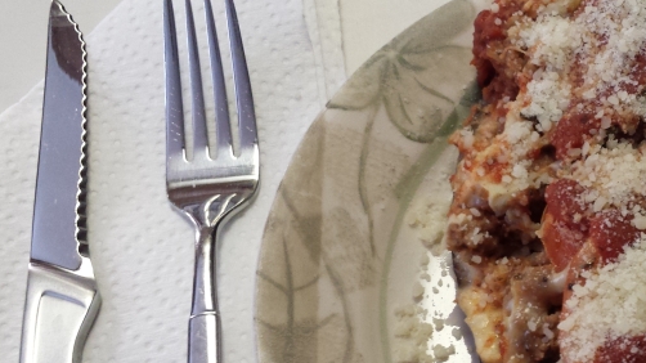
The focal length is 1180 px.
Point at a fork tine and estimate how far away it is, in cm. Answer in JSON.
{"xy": [173, 85], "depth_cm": 33.4}
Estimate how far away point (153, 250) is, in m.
0.324
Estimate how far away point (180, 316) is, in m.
0.315
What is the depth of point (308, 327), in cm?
28.9
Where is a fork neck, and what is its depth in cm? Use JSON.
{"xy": [205, 272], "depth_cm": 31.5}
